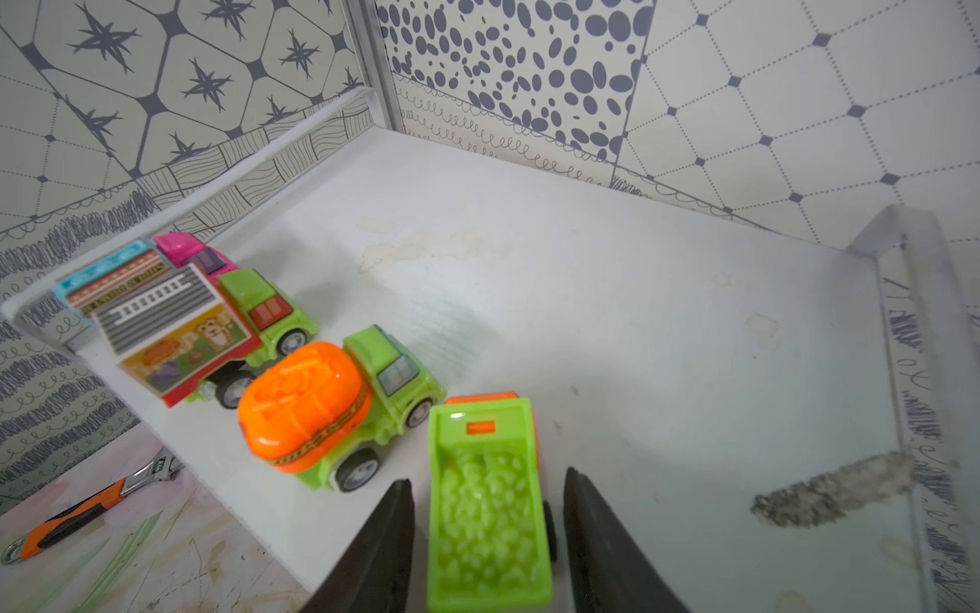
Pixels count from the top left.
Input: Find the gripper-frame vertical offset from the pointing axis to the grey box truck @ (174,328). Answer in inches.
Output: The up/down offset of the grey box truck @ (174,328) from the tool axis, in gripper coordinates, is 1.4 inches up.
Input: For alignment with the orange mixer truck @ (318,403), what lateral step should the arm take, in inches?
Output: Something like 1.7 inches to the left.
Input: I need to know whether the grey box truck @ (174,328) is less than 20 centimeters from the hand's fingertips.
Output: Yep
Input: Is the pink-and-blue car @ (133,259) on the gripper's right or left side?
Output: That's left.
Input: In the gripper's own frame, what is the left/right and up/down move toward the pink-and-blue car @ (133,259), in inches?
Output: It's 5.1 inches to the left and 1.7 inches up.
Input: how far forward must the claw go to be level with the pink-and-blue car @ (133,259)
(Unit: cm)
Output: Around 5.5 centimeters to go.
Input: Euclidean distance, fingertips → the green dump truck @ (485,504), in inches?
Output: 0.7 inches in a straight line.
